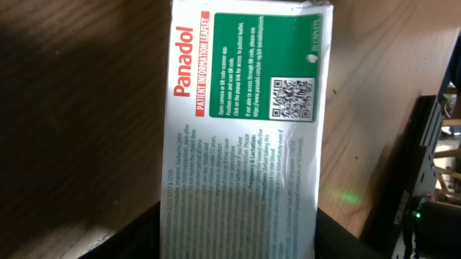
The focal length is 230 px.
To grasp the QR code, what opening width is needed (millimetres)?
roughly 13 mm

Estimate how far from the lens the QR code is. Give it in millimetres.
The camera is 67 mm from the QR code.

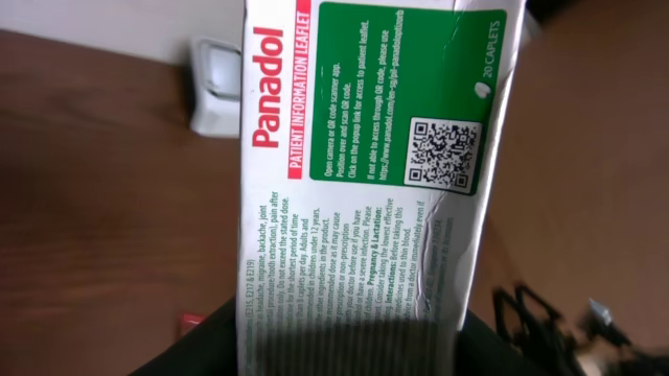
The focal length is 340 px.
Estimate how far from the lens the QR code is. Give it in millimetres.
The camera is 63 mm from the QR code.

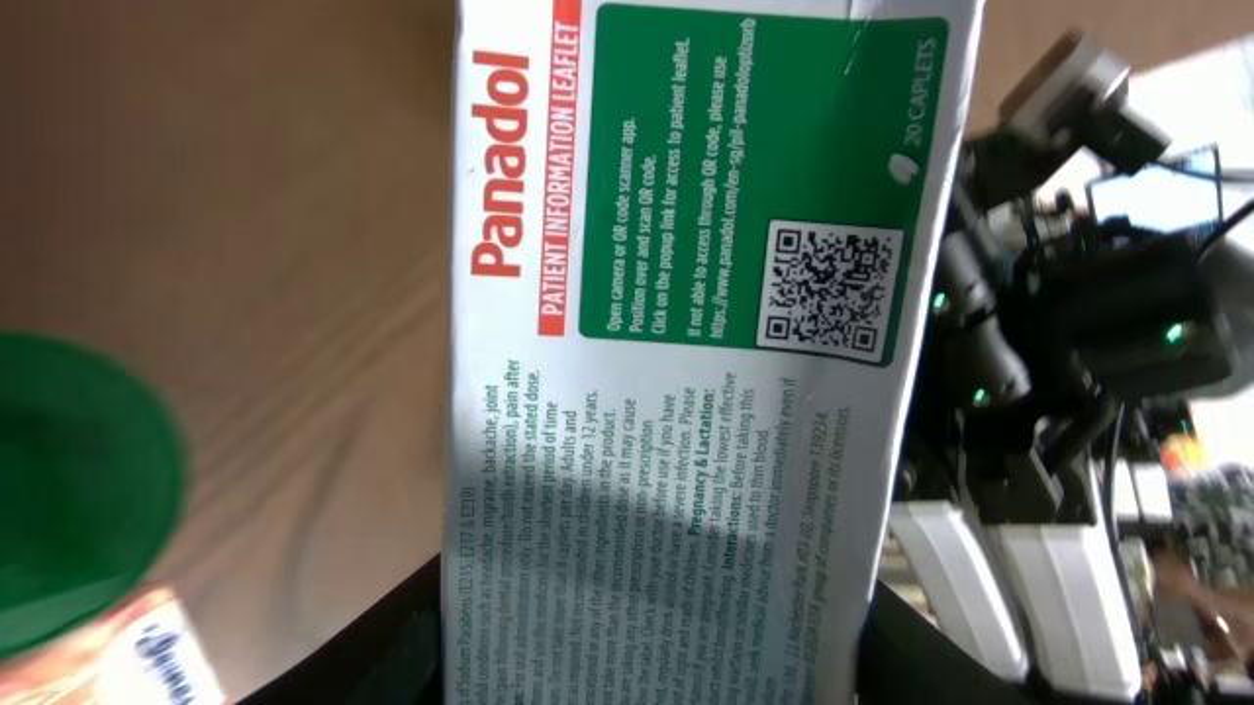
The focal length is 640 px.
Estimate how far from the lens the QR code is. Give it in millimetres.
The camera is 63 mm from the QR code.

